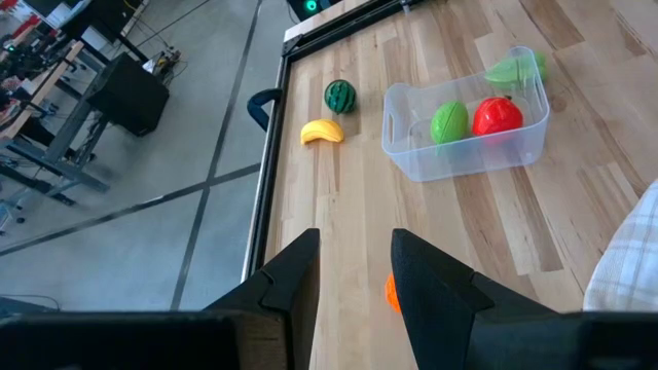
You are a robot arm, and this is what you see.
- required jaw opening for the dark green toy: 5.7 cm
